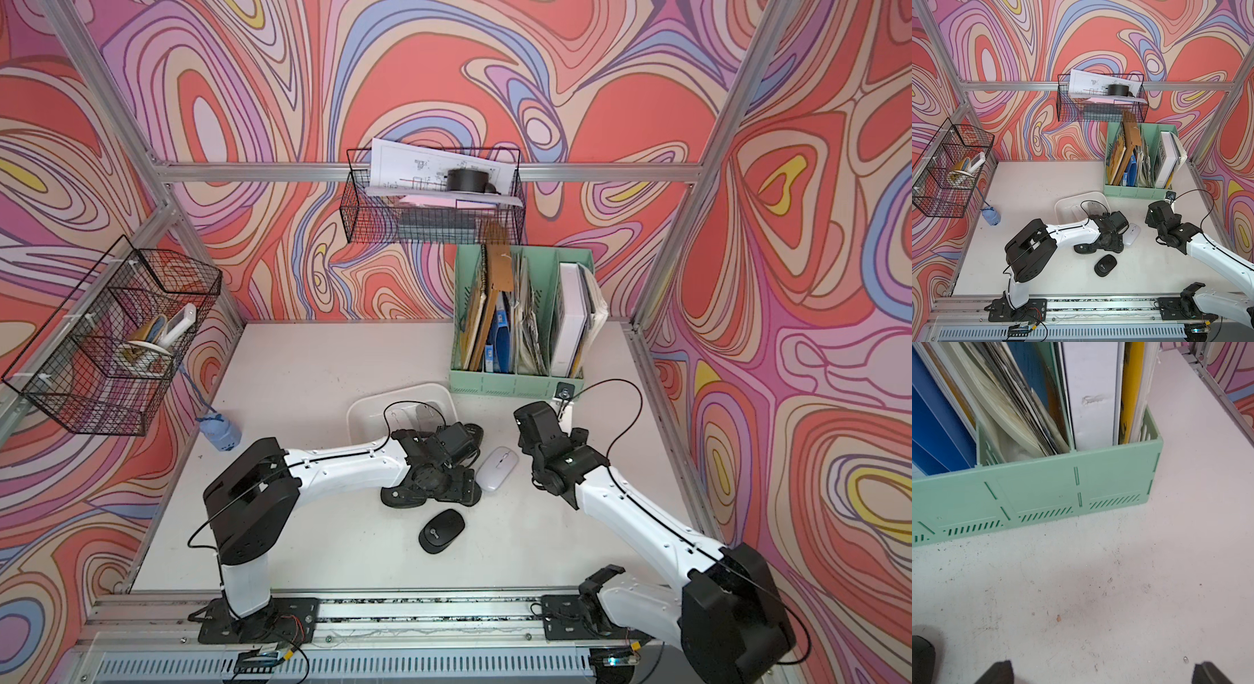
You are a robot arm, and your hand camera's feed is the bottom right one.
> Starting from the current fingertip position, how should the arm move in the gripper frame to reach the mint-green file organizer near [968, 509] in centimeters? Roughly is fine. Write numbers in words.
fourteen centimetres left, one centimetre up, sixteen centimetres forward
